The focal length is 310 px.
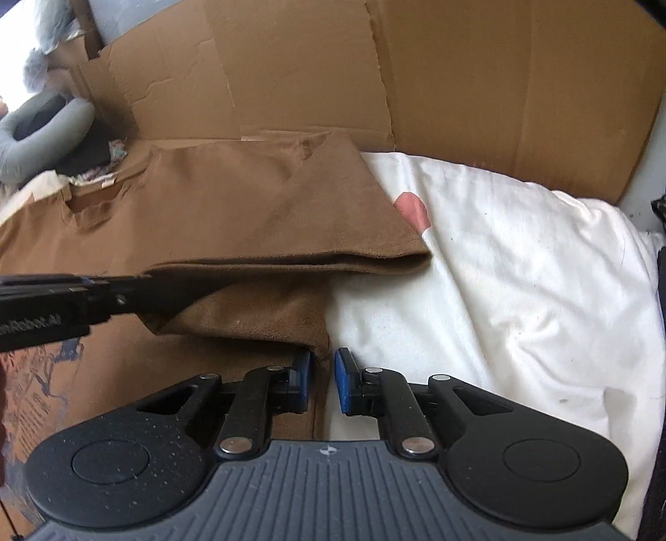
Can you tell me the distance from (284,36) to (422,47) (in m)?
0.138

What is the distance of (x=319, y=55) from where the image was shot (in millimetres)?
241

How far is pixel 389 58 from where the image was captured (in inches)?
8.48

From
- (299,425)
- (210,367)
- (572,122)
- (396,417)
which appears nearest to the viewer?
(396,417)

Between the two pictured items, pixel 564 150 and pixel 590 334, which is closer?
pixel 590 334

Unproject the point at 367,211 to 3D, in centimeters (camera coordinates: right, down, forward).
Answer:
(2.4, -4.3, 19.8)

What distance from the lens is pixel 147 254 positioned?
22.1 centimetres

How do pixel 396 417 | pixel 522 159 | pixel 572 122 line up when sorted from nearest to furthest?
1. pixel 396 417
2. pixel 572 122
3. pixel 522 159

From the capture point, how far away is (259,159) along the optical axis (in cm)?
27.4

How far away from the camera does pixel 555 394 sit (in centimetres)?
11.6

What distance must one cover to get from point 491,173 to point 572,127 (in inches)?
3.65

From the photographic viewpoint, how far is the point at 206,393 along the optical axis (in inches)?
2.94

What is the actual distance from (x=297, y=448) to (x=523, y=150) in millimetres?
288

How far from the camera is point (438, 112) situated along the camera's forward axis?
0.782 ft

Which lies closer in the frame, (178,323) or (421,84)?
(178,323)

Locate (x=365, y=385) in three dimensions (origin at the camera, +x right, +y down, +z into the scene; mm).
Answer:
(11, 35, 95)

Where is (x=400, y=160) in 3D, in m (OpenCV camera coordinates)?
(0.058, -0.098, 0.243)

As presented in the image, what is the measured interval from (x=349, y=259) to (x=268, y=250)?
0.048 meters

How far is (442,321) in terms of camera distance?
160 millimetres

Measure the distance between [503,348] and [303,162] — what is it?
21.4cm

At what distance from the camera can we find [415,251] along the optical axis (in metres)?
0.172

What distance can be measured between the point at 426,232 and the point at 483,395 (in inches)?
5.15

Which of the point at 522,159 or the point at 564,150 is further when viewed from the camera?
the point at 522,159
